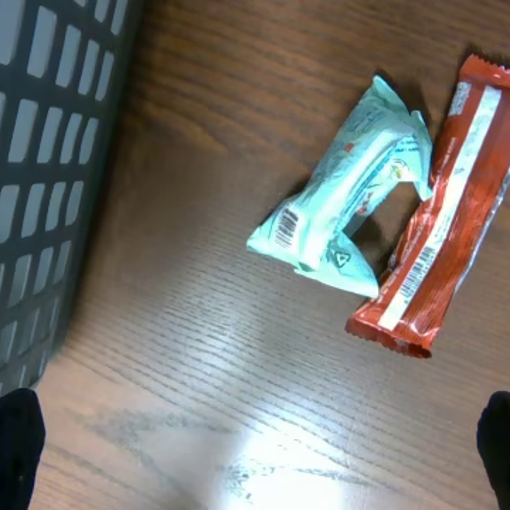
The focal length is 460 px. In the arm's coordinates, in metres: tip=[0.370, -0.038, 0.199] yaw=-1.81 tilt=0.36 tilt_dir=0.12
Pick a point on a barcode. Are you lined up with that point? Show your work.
Barcode: at (286, 218)
Where the gripper would land: (298, 269)
Offset right in the picture ≈ -0.005 m
Offset up in the picture ≈ 0.035 m
Picture right, in the arm's axes = (cos(yaw), sin(yaw)) = (cos(-1.81), sin(-1.81)) = (-0.237, -0.972)
Picture up, in the arm's axes = (-sin(yaw), cos(yaw)) = (0.972, -0.237)
Move = offset right × picture right + offset up × picture up = -0.005 × (-0.237, -0.972) + 0.035 × (0.972, -0.237) = (0.035, -0.003) m
Goal = tip + move = (0.370, -0.038) + (0.035, -0.003) = (0.405, -0.041) m
Length of the move = √(0.035² + (-0.003)²) = 0.035 m
Lined up (within 0.02 m)? 0.035 ≥ 0.02, so no
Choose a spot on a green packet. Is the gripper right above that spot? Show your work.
Green packet: at (377, 155)
Where the gripper would land: (298, 269)
Offset right in the picture ≈ 0.042 m
Offset up in the picture ≈ 0.069 m
Picture right, in the arm's axes = (cos(yaw), sin(yaw)) = (cos(-1.81), sin(-1.81)) = (-0.237, -0.972)
Picture up, in the arm's axes = (-sin(yaw), cos(yaw)) = (0.972, -0.237)
Move = offset right × picture right + offset up × picture up = 0.042 × (-0.237, -0.972) + 0.069 × (0.972, -0.237) = (0.057, -0.057) m
Goal = tip + move = (0.370, -0.038) + (0.057, -0.057) = (0.427, -0.095) m
Length of the move = √(0.057² + (-0.057)²) = 0.081 m
Lined up (within 0.02 m)? 0.081 ≥ 0.02, so no
